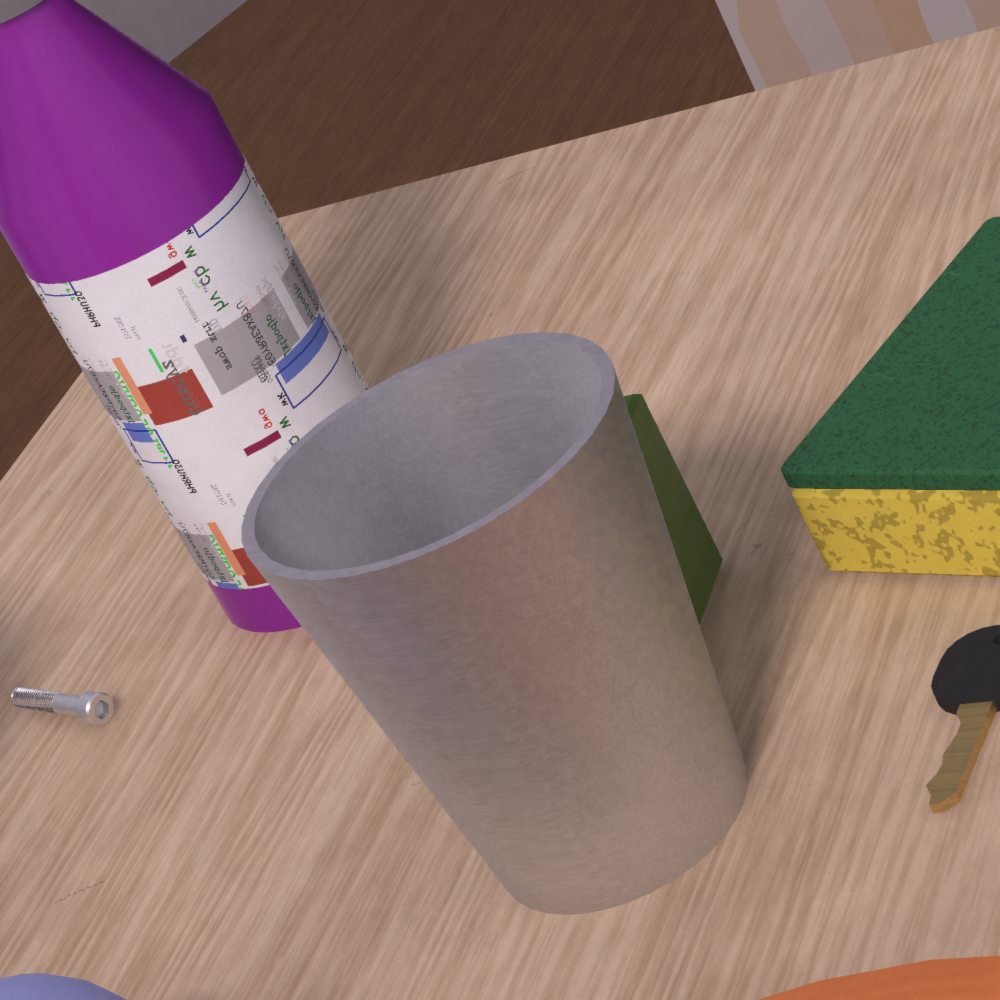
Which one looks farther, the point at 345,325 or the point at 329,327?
the point at 345,325

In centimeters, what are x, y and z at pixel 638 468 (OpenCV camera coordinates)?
(2.8, -0.6, 63.7)

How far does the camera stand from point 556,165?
1020 mm

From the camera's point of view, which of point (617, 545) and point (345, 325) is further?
point (345, 325)

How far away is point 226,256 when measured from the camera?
787 millimetres

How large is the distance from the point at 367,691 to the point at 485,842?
1.85 inches

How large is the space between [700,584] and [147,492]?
0.254 m

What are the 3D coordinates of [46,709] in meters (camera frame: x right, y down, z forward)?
(-0.123, 0.057, 0.845)

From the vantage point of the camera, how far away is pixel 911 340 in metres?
0.746

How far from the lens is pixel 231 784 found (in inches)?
30.61

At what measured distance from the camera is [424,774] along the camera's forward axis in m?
0.658

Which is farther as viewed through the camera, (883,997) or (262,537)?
(262,537)

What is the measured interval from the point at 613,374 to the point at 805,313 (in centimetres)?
22.9

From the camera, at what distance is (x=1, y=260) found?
3589 mm

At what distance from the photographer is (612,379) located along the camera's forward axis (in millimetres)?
633

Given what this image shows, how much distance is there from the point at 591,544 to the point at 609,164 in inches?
15.68

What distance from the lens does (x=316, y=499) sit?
26.50 inches
